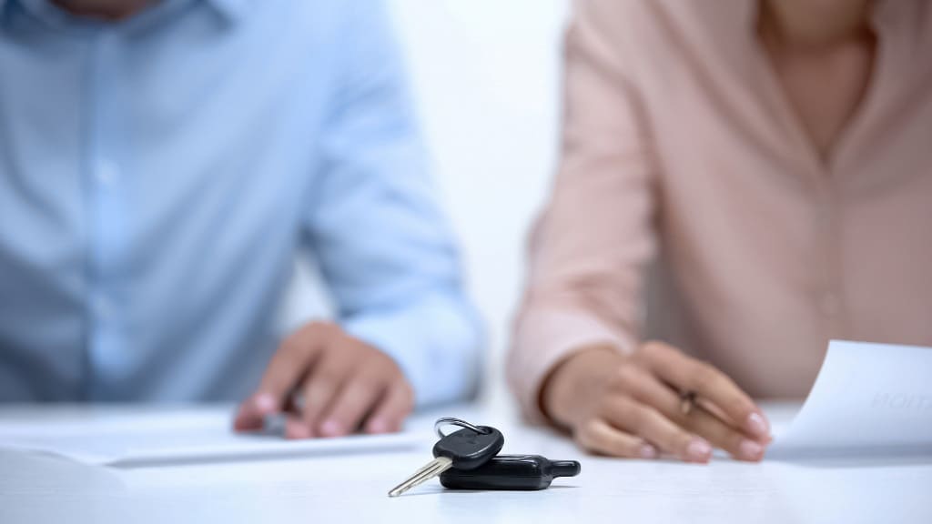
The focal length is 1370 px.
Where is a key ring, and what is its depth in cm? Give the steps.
Location: (456, 423)
Edges: (433, 423), (491, 432)
Span in the image = sqrt((491 - 433)**2 + (432 - 423)**2) = 59 px
Physical span ~ 3.0 cm
Depth = focal length * physical span / span in the image = 1370 * 3.0 / 59 = 69.7 cm
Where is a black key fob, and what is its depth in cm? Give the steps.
Location: (511, 474)
Edges: (440, 481), (580, 468)
Span in the image = sqrt((580 - 440)**2 + (481 - 468)**2) = 141 px
Physical span ~ 7.1 cm
Depth = focal length * physical span / span in the image = 1370 * 7.1 / 141 = 69.0 cm
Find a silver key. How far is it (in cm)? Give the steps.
Location: (456, 452)
Edges: (389, 491), (498, 429)
Span in the image = sqrt((498 - 389)**2 + (491 - 429)**2) = 125 px
Physical span ~ 6.3 cm
Depth = focal length * physical span / span in the image = 1370 * 6.3 / 125 = 69.0 cm
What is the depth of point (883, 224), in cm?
104.9
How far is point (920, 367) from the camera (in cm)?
74.7
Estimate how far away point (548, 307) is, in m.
1.046
